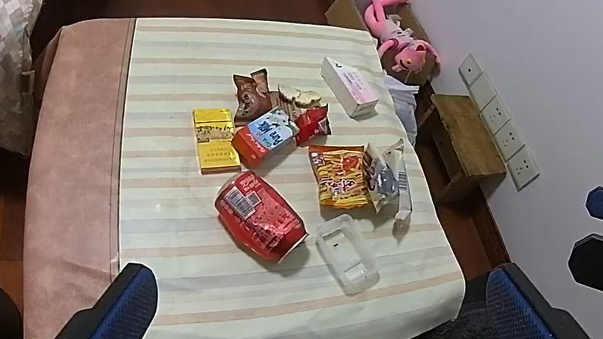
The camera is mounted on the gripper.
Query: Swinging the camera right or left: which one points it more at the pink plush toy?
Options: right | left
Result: right
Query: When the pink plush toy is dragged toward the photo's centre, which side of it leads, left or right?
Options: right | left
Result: left
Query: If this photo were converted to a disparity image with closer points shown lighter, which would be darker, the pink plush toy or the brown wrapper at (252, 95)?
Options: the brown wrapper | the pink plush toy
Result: the pink plush toy
